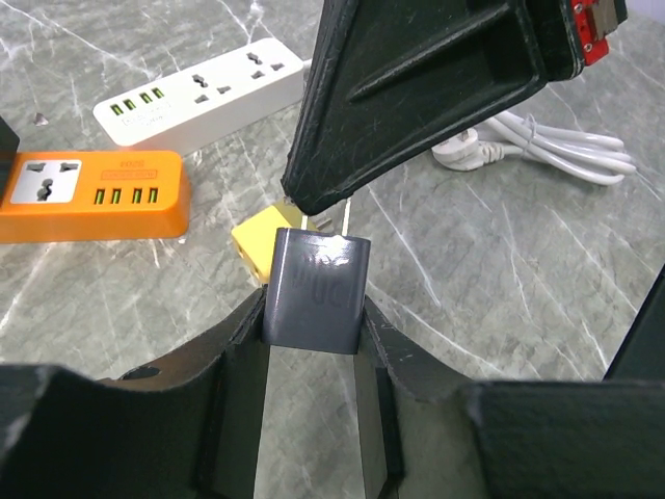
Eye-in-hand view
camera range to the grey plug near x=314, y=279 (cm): 13
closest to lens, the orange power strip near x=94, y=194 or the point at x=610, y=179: orange power strip near x=94, y=194
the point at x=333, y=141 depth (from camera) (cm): 12
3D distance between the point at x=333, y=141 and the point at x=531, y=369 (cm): 21
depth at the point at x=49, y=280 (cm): 25
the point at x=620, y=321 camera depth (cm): 27
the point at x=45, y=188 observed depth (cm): 25
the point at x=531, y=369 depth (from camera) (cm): 25
